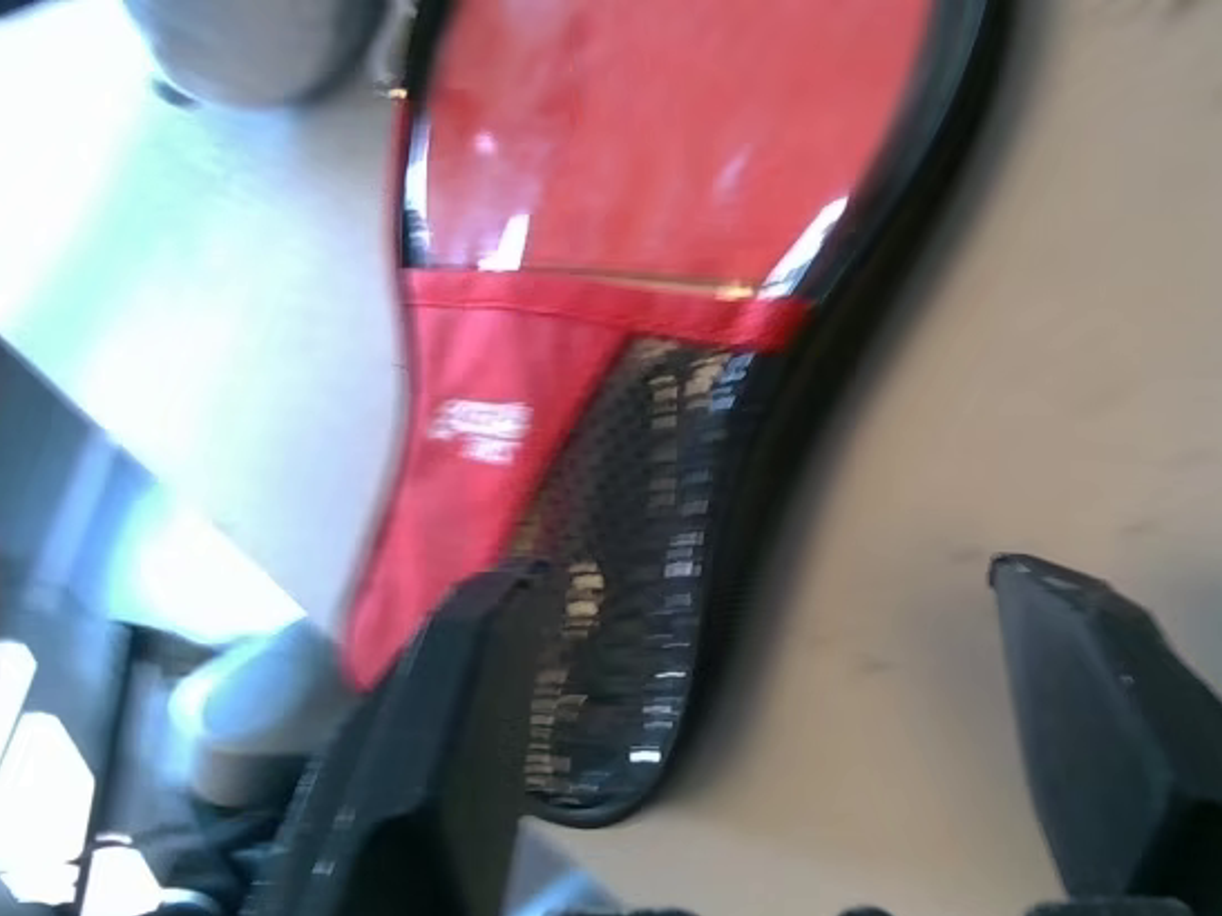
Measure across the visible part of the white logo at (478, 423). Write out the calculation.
Physical size ≈ 1.5 cm
Edges: (477, 458), (480, 402)
Size in the image = √((480 - 477)² + (458 - 402)²) = 56 px
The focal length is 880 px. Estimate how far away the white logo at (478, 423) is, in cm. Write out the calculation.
Distance = focal length · physical size / size in the image = 880 · 1.5 / 56 = 23.6 cm
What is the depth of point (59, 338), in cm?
39.8
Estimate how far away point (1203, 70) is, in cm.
17.4
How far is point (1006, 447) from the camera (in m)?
0.181
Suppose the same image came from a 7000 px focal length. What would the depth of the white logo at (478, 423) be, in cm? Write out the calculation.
Distance = focal length · physical size / size in the image = 7000 · 1.5 / 56 = 187.5 cm
